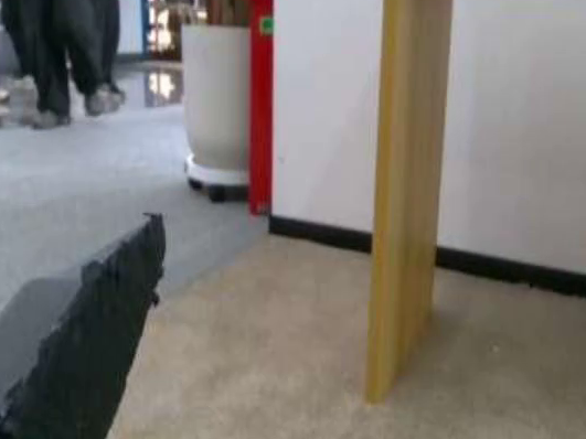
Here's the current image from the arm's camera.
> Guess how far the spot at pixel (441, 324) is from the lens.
about 1.15 m
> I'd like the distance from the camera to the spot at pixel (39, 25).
about 3.15 m
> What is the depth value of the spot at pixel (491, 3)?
about 1.30 m
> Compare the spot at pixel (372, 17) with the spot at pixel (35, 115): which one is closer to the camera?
the spot at pixel (372, 17)
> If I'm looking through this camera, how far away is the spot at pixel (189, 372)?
about 1.00 m
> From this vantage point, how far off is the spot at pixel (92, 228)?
about 1.70 m
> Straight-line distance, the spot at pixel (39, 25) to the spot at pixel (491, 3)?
about 2.69 m
